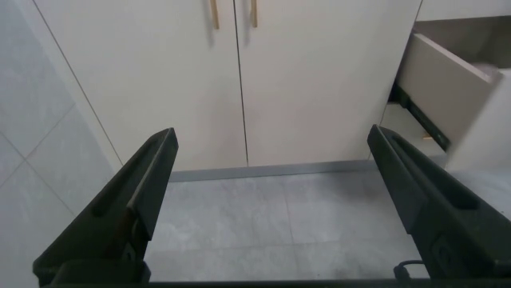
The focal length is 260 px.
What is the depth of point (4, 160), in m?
0.47
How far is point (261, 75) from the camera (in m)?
0.66
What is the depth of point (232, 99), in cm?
70.8
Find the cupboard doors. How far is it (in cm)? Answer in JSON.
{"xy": [320, 72], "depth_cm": 66.6}
